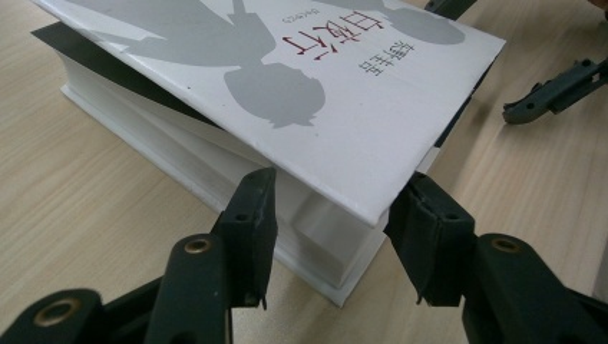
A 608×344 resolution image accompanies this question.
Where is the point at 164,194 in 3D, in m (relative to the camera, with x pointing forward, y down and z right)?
(0.160, 0.011, -0.072)

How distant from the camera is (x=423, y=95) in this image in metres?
0.097

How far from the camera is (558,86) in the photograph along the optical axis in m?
0.148

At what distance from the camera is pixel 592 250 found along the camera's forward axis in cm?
14.2

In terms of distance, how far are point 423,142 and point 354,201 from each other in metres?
0.029

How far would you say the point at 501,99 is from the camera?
0.190 metres

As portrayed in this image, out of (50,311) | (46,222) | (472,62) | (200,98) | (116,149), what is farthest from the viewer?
(116,149)

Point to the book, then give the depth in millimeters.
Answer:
[323, 86], 91 millimeters

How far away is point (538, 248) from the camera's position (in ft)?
0.469

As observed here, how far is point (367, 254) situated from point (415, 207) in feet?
0.235

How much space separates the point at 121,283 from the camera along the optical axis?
0.138 m

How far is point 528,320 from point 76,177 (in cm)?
19.8

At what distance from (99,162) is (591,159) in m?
0.268

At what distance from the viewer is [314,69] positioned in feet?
0.316

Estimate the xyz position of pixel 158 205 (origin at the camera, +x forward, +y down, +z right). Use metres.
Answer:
(0.157, 0.017, -0.074)

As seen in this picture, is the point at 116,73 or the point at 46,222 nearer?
the point at 116,73

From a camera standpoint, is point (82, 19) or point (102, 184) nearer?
point (82, 19)

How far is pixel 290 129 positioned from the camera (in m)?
0.077
